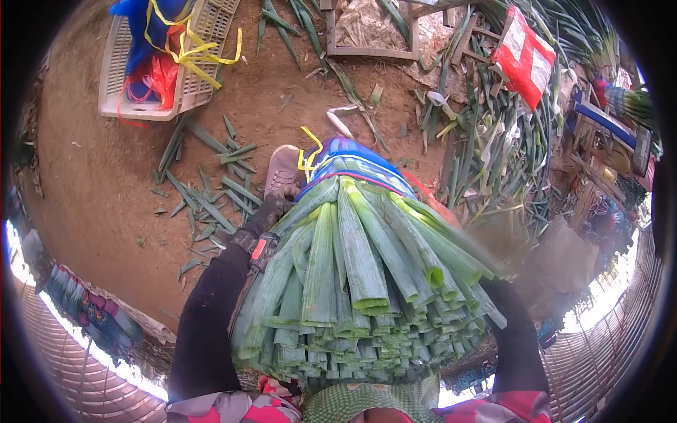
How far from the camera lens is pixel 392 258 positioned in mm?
207

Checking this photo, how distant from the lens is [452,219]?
14.76 inches

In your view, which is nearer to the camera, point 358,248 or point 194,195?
point 358,248

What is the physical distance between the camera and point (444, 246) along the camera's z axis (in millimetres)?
230

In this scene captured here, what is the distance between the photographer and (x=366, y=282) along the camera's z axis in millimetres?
176

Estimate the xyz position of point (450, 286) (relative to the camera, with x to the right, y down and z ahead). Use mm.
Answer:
(110, 74, 182)

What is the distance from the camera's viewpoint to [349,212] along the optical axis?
0.277 metres

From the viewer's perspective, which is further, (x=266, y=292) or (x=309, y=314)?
(x=266, y=292)

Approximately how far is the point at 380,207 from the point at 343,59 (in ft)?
1.816

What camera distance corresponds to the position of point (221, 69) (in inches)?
21.15

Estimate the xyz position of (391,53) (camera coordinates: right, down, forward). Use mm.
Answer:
(176, -517, 559)

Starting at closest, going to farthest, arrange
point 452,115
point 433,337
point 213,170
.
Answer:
point 433,337
point 452,115
point 213,170

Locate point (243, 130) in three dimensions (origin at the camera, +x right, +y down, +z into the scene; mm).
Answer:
(-333, -283, 677)

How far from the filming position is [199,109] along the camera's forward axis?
1.973 feet

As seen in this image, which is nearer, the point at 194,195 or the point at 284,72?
the point at 284,72

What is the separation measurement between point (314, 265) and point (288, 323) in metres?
0.081

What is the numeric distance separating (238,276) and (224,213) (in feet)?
2.079

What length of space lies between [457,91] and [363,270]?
812 millimetres

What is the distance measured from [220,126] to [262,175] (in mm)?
251

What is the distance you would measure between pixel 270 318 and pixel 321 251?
0.105 meters

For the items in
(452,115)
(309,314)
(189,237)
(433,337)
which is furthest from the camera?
(189,237)

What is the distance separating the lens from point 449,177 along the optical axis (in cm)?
85.0

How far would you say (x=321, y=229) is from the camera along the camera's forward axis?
0.296 m
